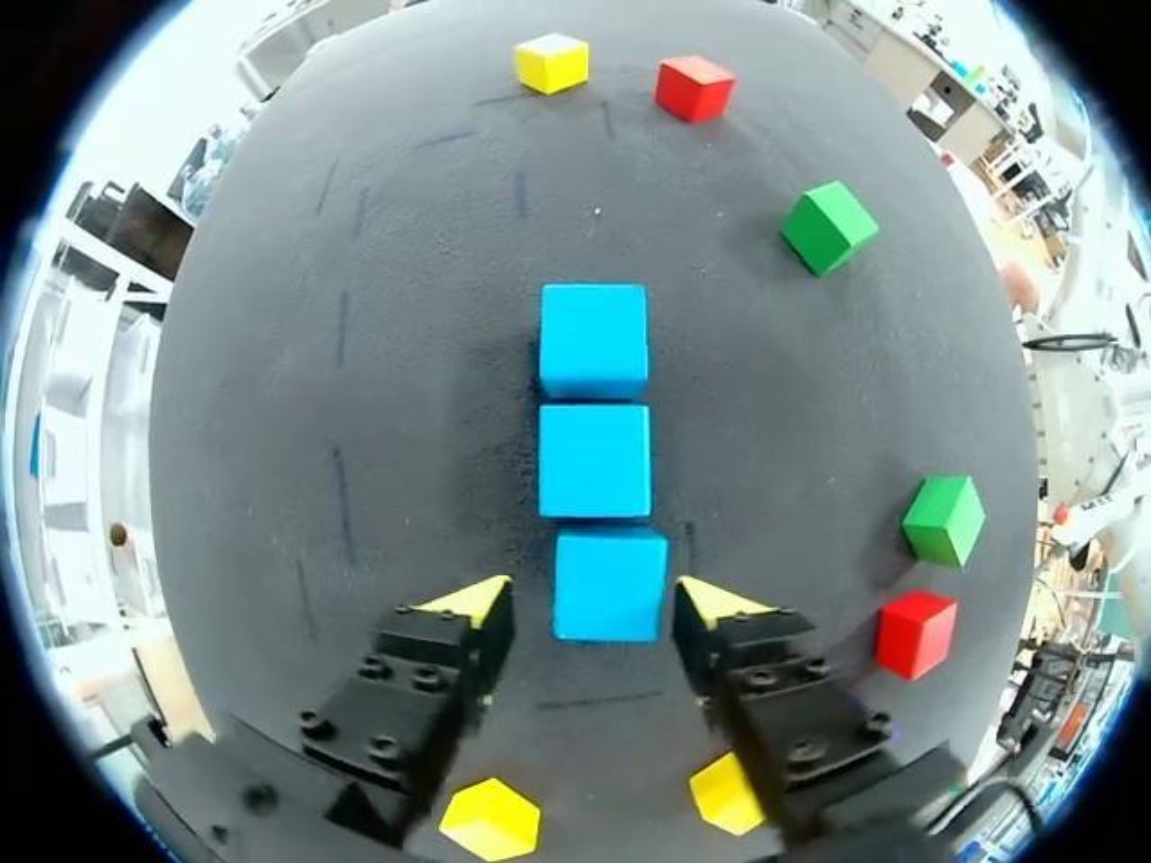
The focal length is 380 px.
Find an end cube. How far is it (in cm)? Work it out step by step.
Pixel: (610, 583)
Opposite edges: (554, 585), (668, 585)
Apparent span = 668 - 554 = 114 px
Physical span: about 3.0 cm
Depth = focal length * physical span / apparent span = 380 * 3.0 / 114 = 10.0 cm
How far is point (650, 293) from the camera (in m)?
0.136
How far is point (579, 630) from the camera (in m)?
0.094
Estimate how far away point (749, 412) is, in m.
0.132
